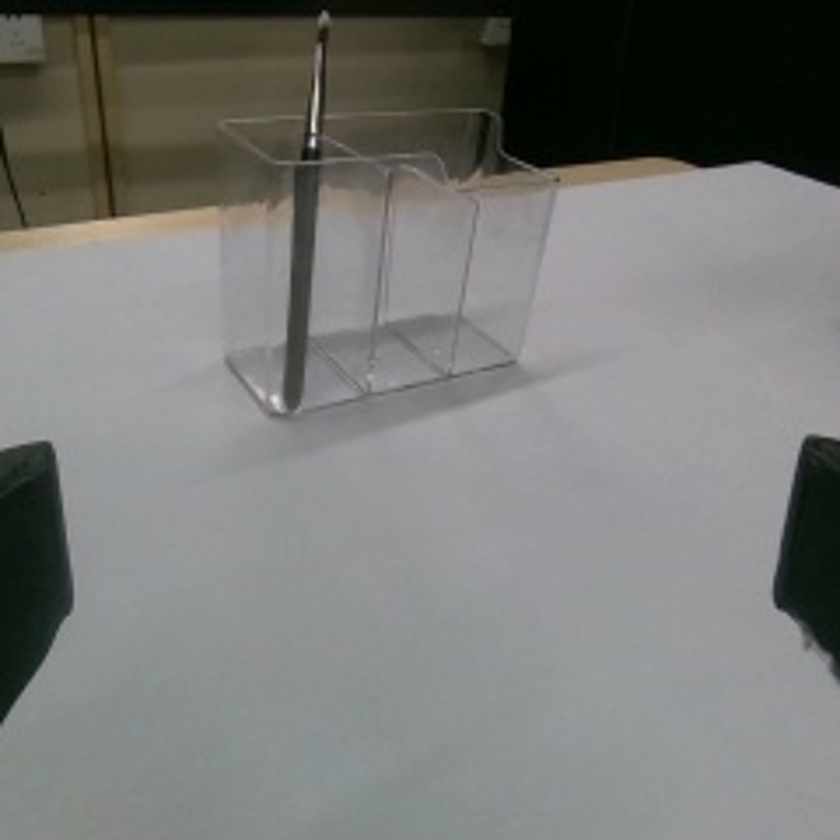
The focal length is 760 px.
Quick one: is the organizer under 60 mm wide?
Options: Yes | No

No

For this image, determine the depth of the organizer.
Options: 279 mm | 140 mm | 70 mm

279 mm

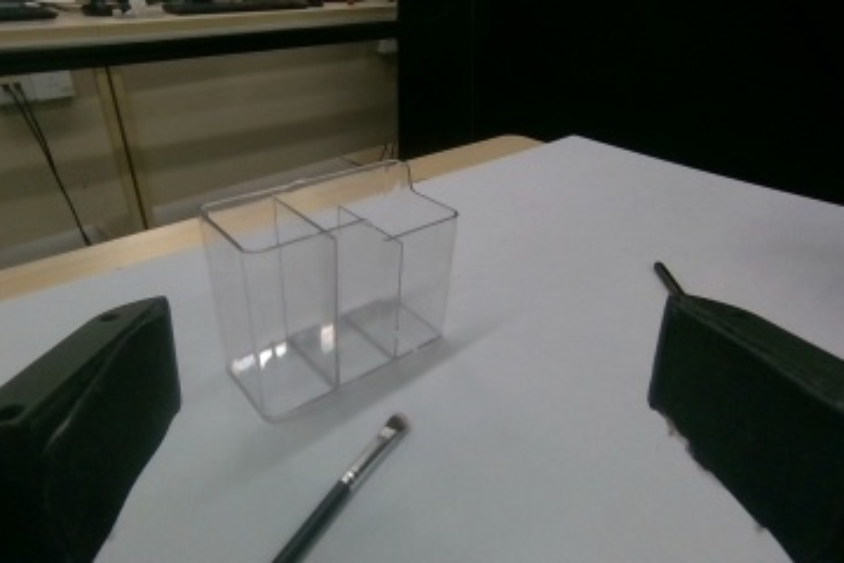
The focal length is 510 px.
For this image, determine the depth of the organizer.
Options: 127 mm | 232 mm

232 mm

